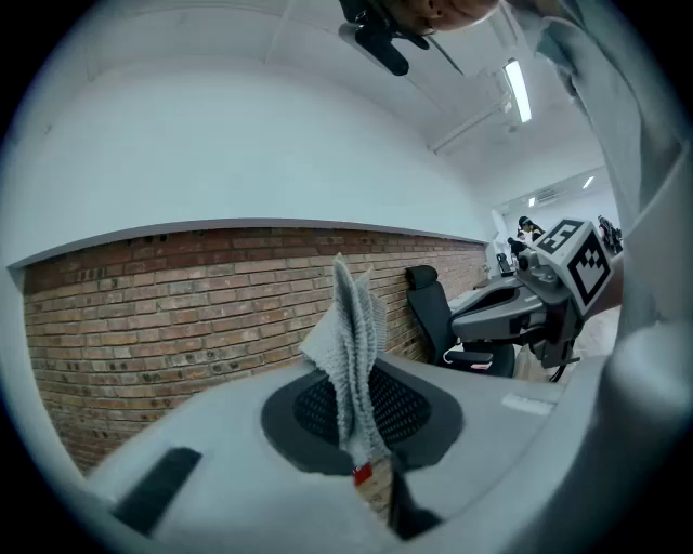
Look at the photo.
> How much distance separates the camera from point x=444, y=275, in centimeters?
Approx. 154.9 centimeters
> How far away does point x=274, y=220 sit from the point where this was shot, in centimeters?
Approx. 63.8 centimeters
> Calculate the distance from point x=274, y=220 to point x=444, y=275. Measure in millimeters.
Approx. 1601 millimeters
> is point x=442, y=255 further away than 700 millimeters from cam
Yes
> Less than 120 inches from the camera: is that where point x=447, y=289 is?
Yes
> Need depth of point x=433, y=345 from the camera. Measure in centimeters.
Approx. 93.1 centimeters
